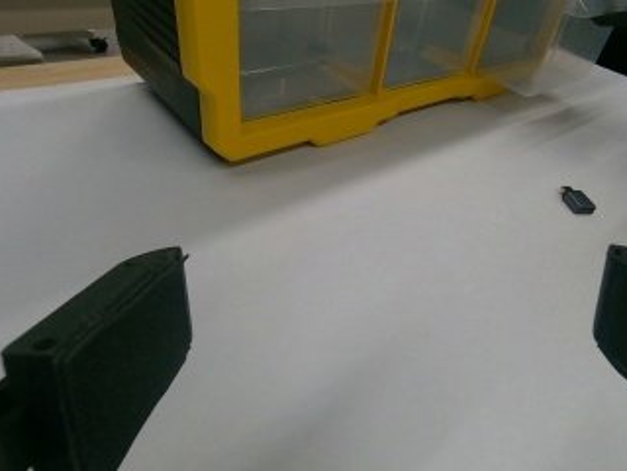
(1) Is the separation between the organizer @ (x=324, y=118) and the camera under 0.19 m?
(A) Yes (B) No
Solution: B
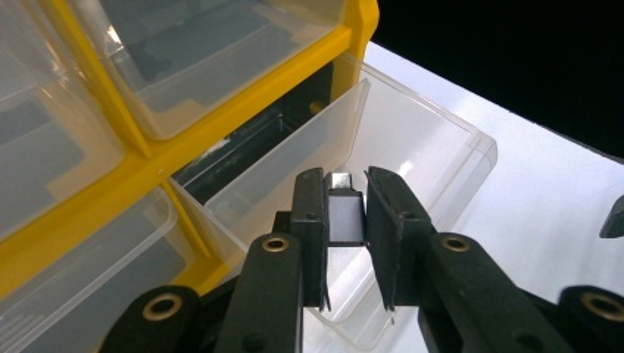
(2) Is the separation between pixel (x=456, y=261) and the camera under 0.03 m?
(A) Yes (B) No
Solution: B
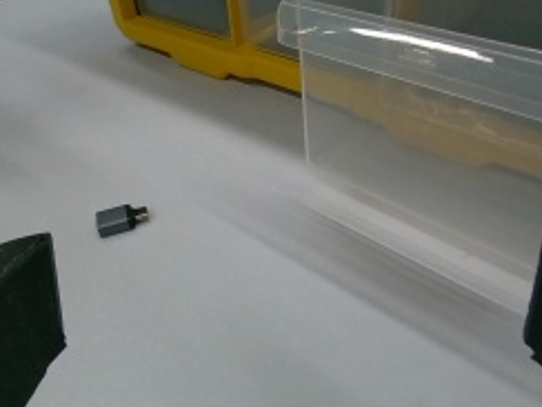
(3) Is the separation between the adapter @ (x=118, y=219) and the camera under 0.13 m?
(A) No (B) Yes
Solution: A
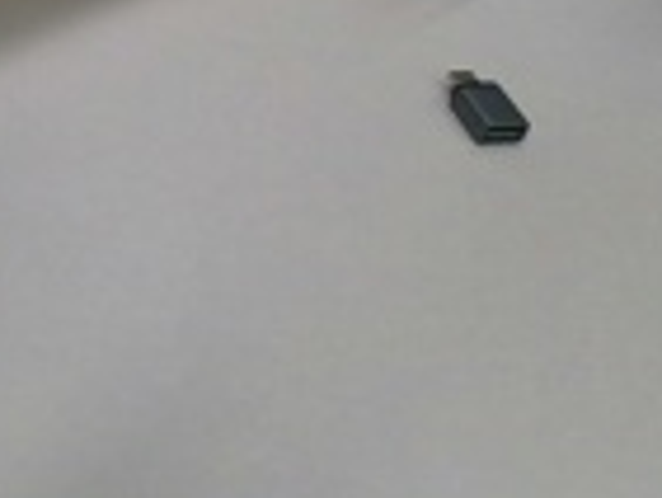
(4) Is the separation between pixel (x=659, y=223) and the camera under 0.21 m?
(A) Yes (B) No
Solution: B
